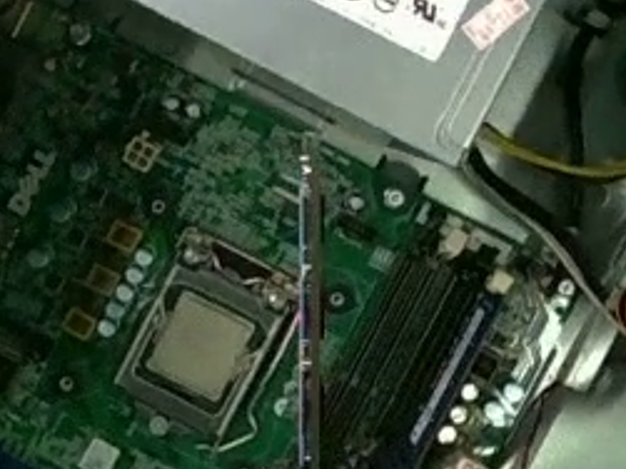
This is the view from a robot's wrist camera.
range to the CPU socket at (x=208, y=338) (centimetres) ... 36.3
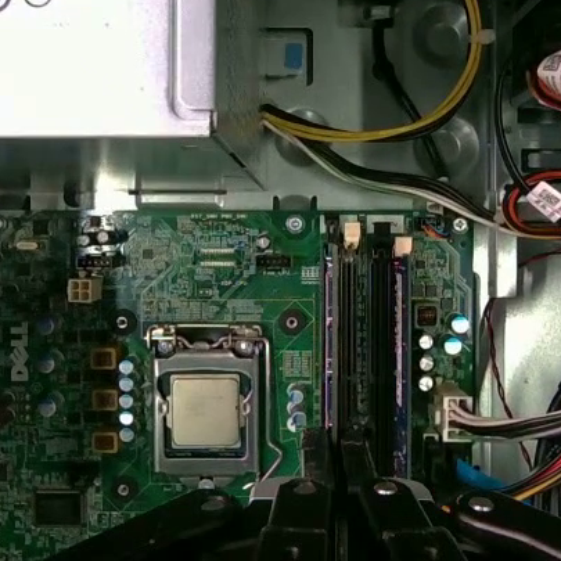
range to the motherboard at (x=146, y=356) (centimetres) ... 24.2
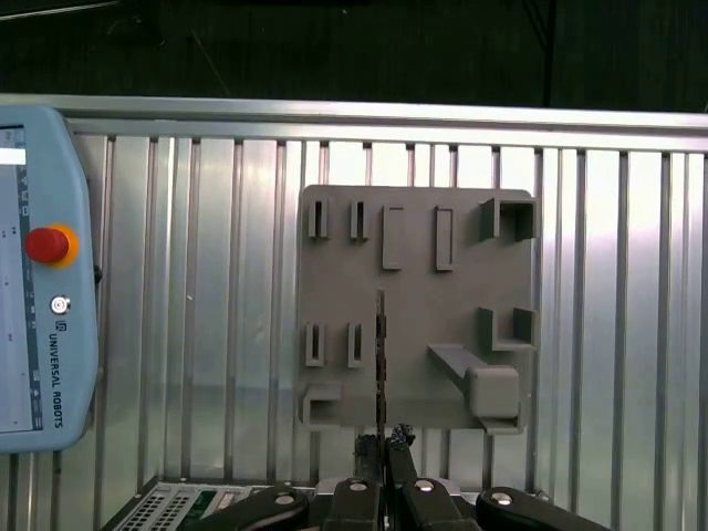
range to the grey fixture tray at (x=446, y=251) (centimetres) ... 38.7
